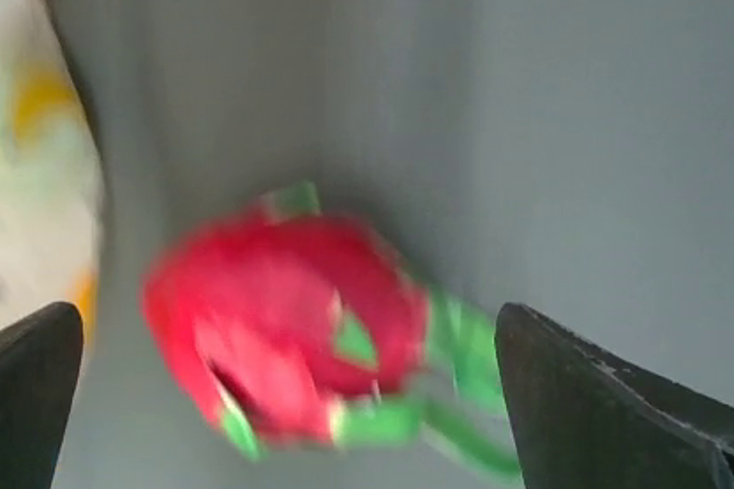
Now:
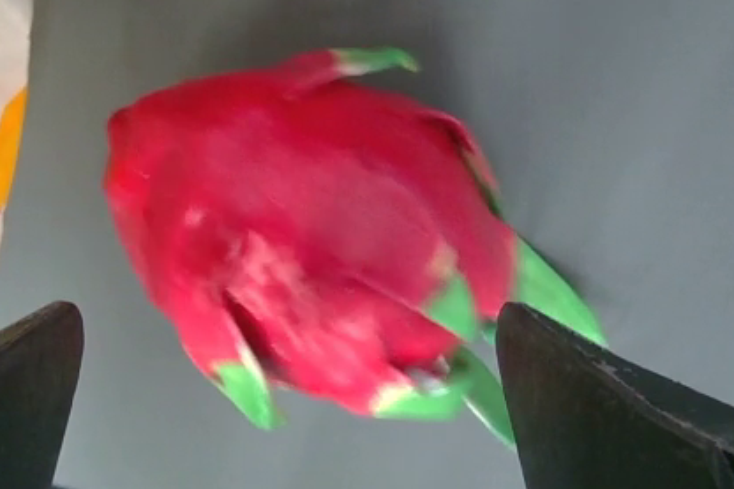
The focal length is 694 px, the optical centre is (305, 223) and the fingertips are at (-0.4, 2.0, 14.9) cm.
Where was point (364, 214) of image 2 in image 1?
[287, 296]
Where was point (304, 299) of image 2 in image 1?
[252, 357]
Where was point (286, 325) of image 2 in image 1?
[248, 373]
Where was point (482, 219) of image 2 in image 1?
[385, 285]
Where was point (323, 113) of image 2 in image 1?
[261, 239]
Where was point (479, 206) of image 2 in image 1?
[382, 276]
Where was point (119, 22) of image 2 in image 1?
[156, 228]
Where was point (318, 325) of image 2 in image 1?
[265, 374]
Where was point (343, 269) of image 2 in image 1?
[276, 334]
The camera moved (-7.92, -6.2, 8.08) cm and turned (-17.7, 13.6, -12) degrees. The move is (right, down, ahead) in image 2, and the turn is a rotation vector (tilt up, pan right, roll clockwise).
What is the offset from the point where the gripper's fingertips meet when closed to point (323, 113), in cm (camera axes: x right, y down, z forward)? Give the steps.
Match in image 1: (261, 239)
Lens distortion: small
With the camera's turn undone = (261, 239) rotated by (17.7, -13.6, 12) degrees = (105, -14)
Parallax in x = 105 - 323 = -218 px
Pixels from centre = 105 - 305 = -200 px
Depth = (focal length * move right - pixels from centre * move ahead) / parallax = (694 * (-7.92) - (-200) * 8.08) / (-218) = (-5496.48 - (-1616)) / (-218) = -3880.48 / (-218) = 17.8 cm
Right of the camera = (x - centre x) * depth / focal length = (323 - 305) * 17.8 / 694 = 0.5 cm
Down from the camera = (y - centre y) * depth / focal length = (113 - 223) * 17.8 / 694 = -2.8 cm
From the fingertips = (right, down, depth) - fingertips = (0.5, -2.8, 17.8) - (-0.4, 2.0, 14.9) = (0.9, -4.8, 2.9) cm
Would the fingertips close on that exact spot? no
